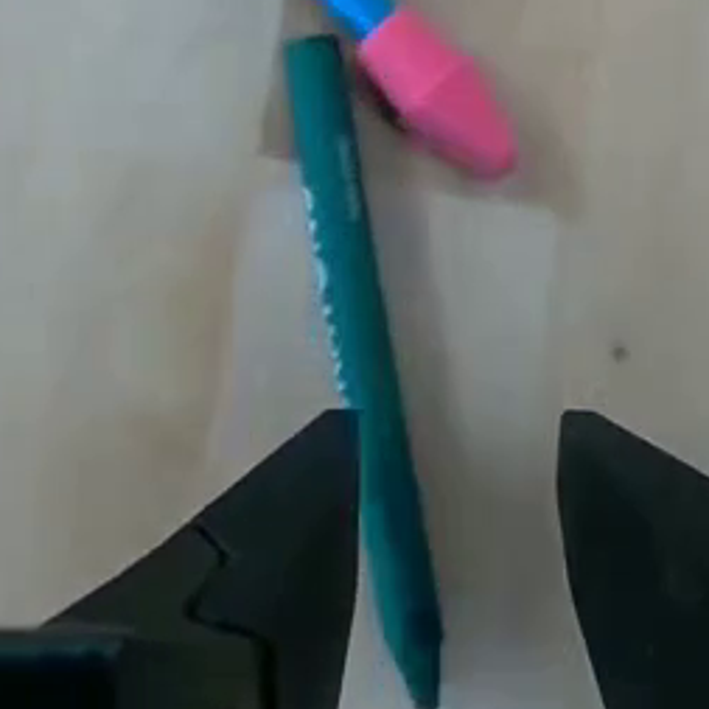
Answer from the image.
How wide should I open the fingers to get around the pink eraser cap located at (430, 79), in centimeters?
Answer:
1.2 centimetres
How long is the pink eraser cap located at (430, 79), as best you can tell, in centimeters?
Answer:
2.6 centimetres
